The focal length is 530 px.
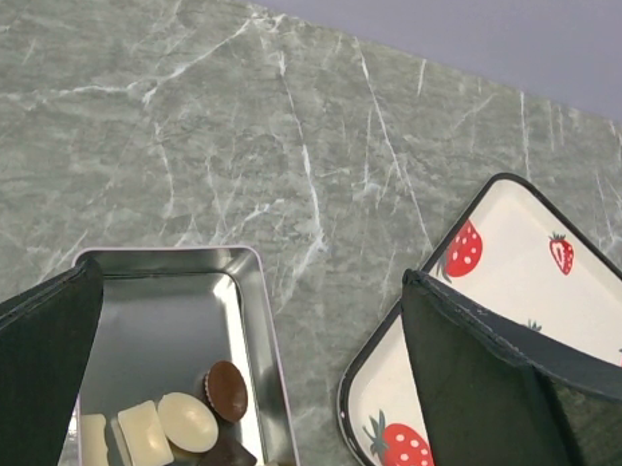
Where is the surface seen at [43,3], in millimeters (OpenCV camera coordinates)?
(-221, -190, 409)

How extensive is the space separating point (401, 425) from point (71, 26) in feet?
1.33

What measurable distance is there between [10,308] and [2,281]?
9.45 inches

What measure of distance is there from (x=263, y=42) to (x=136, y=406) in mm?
355

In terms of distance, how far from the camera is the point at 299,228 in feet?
1.40

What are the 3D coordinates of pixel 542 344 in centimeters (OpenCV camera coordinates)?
(4.0, 1.9, 9.5)

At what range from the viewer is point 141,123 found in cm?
40.1

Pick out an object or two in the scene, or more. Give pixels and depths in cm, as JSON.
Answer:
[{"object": "open silver tin", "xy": [158, 320], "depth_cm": 33.7}]

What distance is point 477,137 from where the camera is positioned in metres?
0.59

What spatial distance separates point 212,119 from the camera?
43.4 cm

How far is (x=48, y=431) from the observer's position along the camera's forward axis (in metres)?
0.11

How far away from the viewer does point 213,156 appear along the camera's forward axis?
1.372ft

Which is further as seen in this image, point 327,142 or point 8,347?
point 327,142

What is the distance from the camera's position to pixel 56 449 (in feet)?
0.38

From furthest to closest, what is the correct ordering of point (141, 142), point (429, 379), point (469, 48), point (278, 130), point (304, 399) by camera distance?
1. point (469, 48)
2. point (278, 130)
3. point (141, 142)
4. point (304, 399)
5. point (429, 379)

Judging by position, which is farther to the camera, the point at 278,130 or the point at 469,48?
the point at 469,48

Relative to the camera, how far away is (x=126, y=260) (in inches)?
12.39

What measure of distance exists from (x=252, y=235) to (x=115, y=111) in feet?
0.47
